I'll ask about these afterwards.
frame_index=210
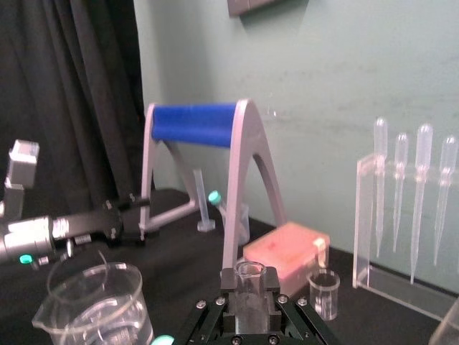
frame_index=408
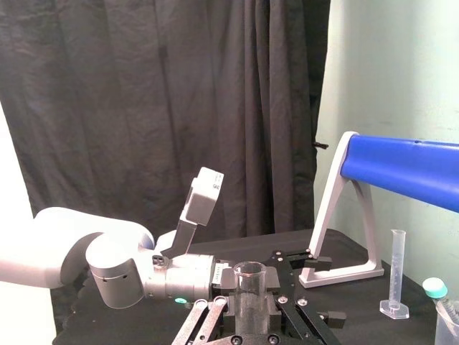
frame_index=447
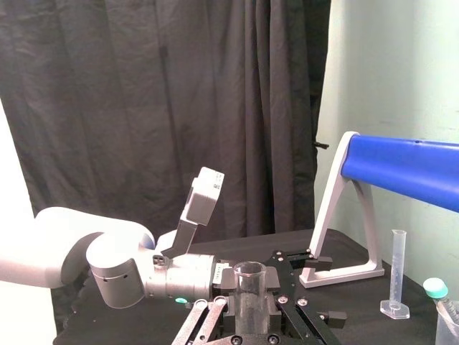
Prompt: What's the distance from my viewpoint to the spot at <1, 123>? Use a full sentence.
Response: Seen from the camera, the spot at <1, 123> lies at a depth of 1.122 metres.

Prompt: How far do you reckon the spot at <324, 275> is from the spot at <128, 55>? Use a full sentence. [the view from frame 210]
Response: The segment joining the spot at <324, 275> and the spot at <128, 55> has a length of 1.079 metres.

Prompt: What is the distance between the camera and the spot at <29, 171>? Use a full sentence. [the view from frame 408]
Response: The spot at <29, 171> lies at roughly 1.176 metres from the camera.

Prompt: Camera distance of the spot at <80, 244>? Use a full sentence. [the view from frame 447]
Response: The picture puts the spot at <80, 244> at a depth of 0.352 metres.

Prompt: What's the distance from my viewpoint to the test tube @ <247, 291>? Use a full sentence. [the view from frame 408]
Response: In camera coordinates, the test tube @ <247, 291> has a depth of 0.145 metres.

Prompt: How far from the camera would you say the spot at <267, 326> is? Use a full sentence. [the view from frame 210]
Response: The camera is separated from the spot at <267, 326> by 0.145 metres.

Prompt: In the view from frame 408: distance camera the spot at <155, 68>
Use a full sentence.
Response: The camera depth at the spot at <155, 68> is 1.089 metres.

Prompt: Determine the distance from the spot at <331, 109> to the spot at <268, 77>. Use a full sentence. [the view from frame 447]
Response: The distance from the spot at <331, 109> to the spot at <268, 77> is 0.449 metres.

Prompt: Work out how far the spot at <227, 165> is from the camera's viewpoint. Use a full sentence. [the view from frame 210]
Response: The camera depth at the spot at <227, 165> is 1.121 metres.

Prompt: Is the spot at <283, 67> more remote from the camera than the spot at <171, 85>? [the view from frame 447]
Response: No

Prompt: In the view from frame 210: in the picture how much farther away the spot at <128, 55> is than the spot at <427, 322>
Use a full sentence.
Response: From the camera, the spot at <128, 55> is more distant than the spot at <427, 322> by 0.759 metres.

